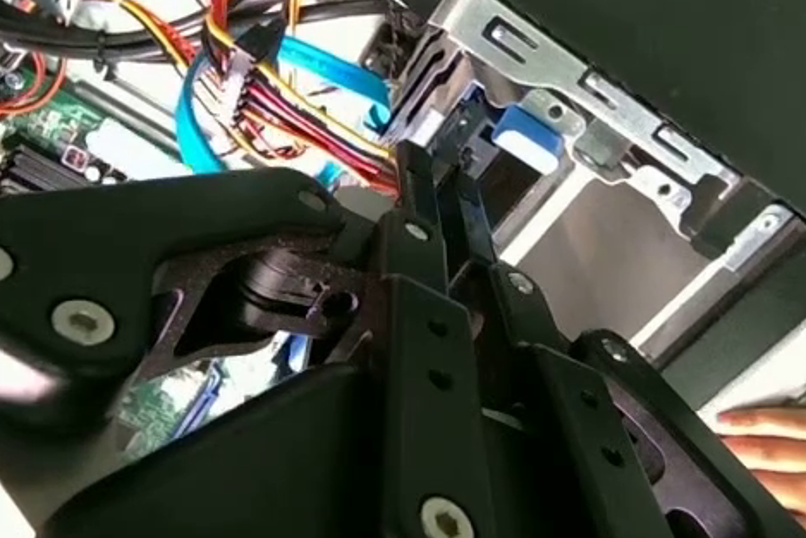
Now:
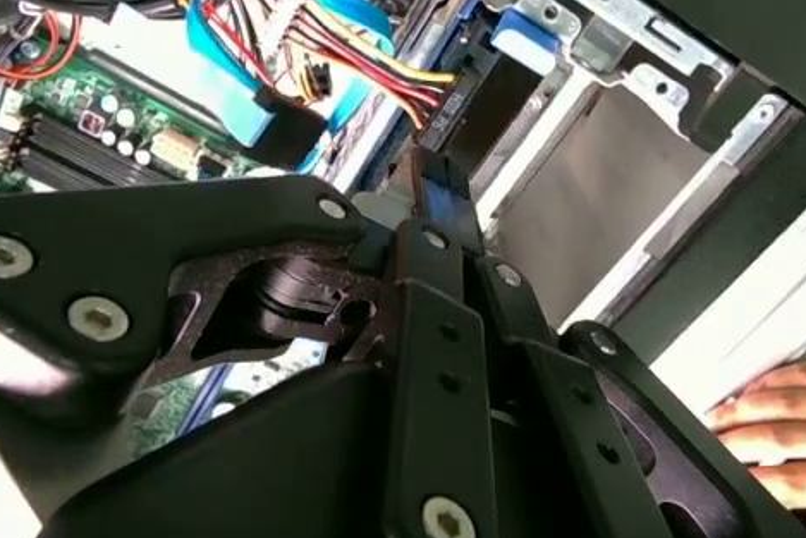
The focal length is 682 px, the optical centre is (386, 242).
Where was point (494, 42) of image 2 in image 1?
[495, 139]
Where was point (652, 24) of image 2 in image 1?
[659, 133]
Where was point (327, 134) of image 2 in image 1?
hidden
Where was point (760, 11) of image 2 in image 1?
[770, 128]
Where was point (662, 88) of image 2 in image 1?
[665, 189]
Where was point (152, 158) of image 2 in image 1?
hidden
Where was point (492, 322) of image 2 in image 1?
on the gripper
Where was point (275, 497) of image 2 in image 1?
on the gripper
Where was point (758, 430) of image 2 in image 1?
hidden
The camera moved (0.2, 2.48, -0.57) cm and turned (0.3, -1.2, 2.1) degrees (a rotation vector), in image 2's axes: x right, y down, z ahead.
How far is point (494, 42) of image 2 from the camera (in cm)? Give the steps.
Same point in image 1: (495, 139)
Lens distortion: small
Without the rotation = (495, 139) rotated by (-0.3, 1.2, -2.1) degrees = (506, 138)
Disparity in y = 138 - 42 = 96 px
Pixels from centre = 138 - 242 = -104 px
Depth = (focal length * move down - pixels from centre * move ahead) / disparity = (682 * 2.48 - (-104) * (-0.57)) / 96 = (1691.36 - 59.28) / 96 = 1632.08 / 96 = 17.0 cm
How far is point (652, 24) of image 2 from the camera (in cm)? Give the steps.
Same point in image 1: (659, 133)
Lens distortion: small
Without the rotation = (659, 133) rotated by (-0.3, 1.2, -2.1) degrees = (671, 125)
Disparity in y = 125 - 24 = 101 px
Pixels from centre = 125 - 242 = -117 px
Depth = (focal length * move down - pixels from centre * move ahead) / disparity = (682 * 2.48 - (-117) * (-0.57)) / 101 = (1691.36 - 66.69) / 101 = 1624.67 / 101 = 16.1 cm
